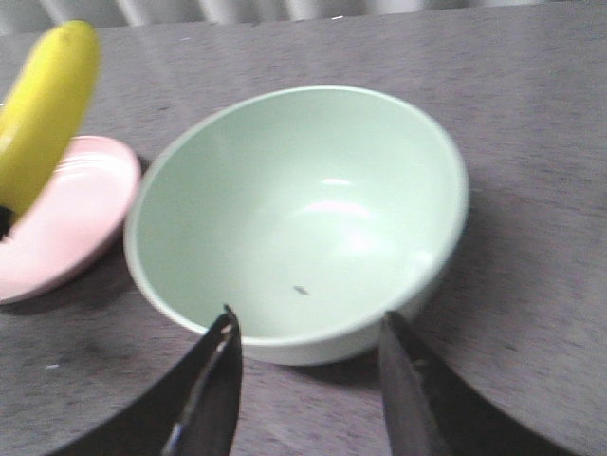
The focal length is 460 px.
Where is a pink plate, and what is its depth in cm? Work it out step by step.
Pixel: (74, 220)
Endpoints: (15, 301), (125, 145)
Span in pixels = √((125 - 15)² + (301 - 145)²) = 191 px
True span ≈ 17.2 cm
Depth = focal length · true span / span in pixels = 460 · 17.2 / 191 = 41.4 cm
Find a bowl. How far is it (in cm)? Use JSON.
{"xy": [308, 208], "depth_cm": 36.4}
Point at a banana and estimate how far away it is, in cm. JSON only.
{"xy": [47, 100], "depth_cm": 27.3}
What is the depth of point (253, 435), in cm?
27.5
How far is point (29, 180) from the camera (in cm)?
27.2
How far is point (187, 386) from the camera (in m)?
0.08
